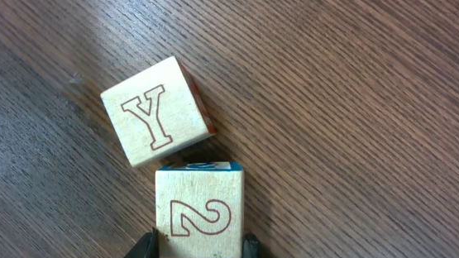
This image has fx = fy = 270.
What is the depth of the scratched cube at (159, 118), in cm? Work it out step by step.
Actual size ≈ 2.9 cm
Opposite edges: (139, 72), (174, 150)
Size in pixels = sqrt((174 - 139)^2 + (150 - 72)^2) = 85 px
Depth = focal length * actual size / size in pixels = 270 * 2.9 / 85 = 9.2 cm
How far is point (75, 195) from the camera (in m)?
0.13
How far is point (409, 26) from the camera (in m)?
0.10
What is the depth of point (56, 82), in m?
0.13
